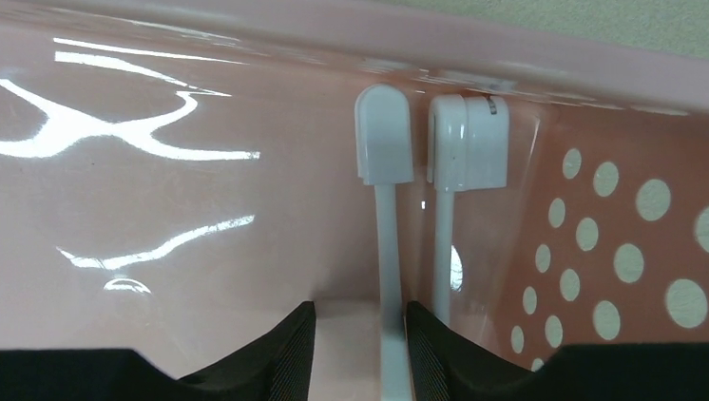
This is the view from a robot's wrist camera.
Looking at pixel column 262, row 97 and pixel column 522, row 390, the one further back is pixel column 262, row 97.
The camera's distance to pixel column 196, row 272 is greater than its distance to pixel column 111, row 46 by 1 inch.
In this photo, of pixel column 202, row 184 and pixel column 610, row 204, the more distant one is pixel column 202, row 184.
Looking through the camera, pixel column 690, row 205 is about 3 inches away.
